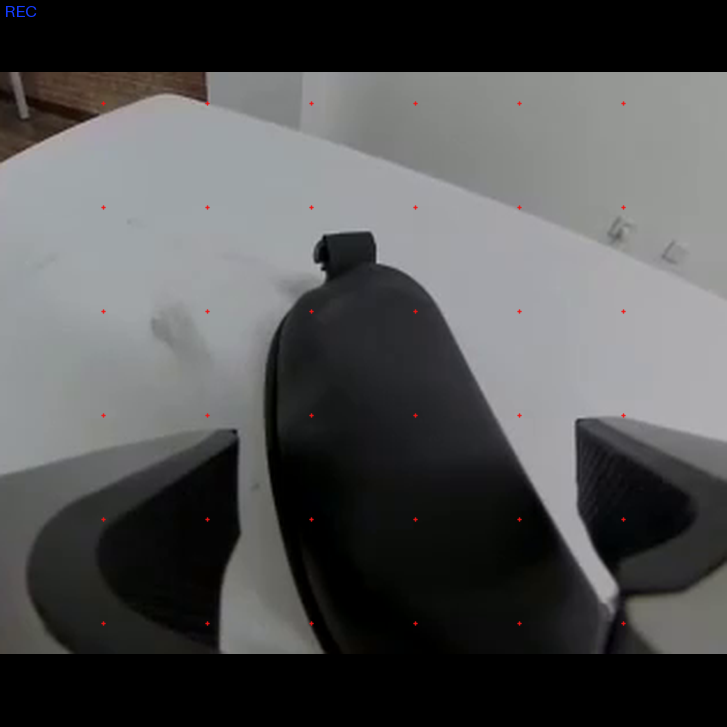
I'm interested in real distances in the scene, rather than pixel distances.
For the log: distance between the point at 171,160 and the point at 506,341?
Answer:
~0.29 m
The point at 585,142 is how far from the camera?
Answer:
~0.78 m
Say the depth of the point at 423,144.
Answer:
~0.94 m
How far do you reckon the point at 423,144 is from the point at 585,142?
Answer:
~0.51 m
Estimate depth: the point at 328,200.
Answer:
~0.23 m
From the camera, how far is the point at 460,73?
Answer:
~0.72 m
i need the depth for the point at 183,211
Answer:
~0.21 m
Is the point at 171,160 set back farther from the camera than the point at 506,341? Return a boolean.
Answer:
true
